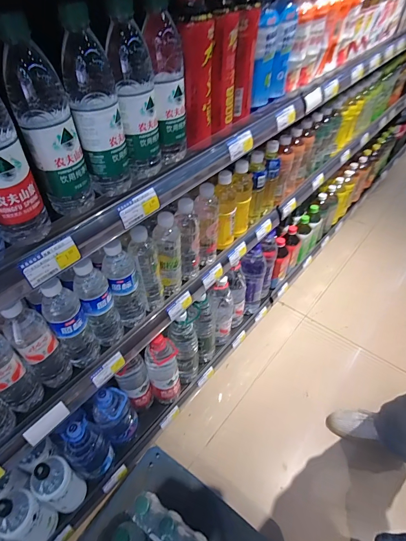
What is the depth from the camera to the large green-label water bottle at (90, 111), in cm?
41.4
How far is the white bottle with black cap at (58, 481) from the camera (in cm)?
73.1
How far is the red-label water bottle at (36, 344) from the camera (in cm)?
54.4
